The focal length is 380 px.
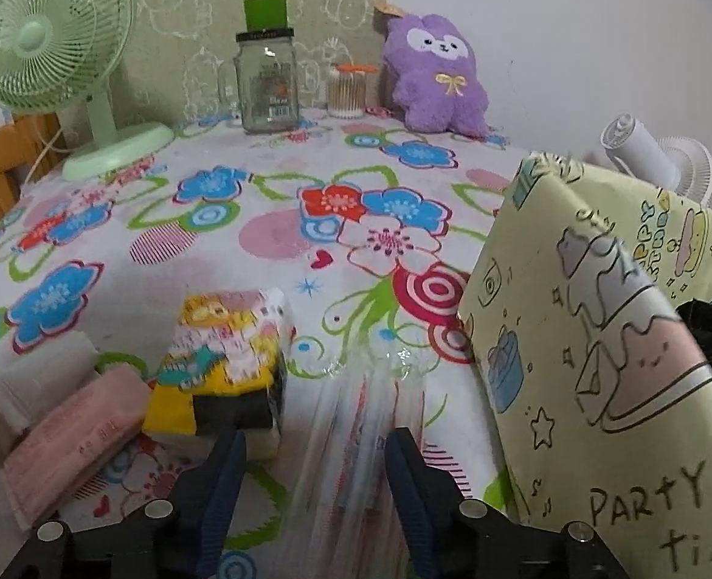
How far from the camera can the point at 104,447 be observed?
0.12 metres

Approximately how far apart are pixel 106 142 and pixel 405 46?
1.399 ft

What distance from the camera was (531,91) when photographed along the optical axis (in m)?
0.58

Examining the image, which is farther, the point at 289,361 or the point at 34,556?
the point at 289,361

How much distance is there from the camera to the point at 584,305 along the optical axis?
3.41 inches

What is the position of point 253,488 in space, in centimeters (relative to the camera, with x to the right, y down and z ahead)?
(-3.7, 7.4, 12.2)

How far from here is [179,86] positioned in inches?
19.19

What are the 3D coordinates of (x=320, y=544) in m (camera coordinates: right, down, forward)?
(-0.009, 0.080, 0.098)

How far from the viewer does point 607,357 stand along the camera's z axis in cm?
7.6

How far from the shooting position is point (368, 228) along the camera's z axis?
0.855 ft

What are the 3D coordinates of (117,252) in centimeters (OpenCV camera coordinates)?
(-17.6, -3.3, 23.9)

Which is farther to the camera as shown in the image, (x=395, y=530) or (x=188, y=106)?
(x=188, y=106)

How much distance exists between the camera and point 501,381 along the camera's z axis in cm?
13.6

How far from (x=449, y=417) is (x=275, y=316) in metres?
0.09

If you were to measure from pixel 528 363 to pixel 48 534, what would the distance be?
14.5 cm

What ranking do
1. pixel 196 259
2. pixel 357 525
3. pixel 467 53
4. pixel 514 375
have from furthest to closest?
pixel 467 53 → pixel 196 259 → pixel 514 375 → pixel 357 525

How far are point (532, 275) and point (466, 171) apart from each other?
0.913ft

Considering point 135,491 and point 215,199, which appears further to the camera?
point 215,199

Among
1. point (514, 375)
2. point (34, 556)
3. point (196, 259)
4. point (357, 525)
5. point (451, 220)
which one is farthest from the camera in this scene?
point (451, 220)

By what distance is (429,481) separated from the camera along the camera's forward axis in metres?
0.08

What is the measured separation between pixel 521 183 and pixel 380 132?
14.56 inches

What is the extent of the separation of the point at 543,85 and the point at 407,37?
0.31 meters

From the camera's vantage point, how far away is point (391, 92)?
0.53m
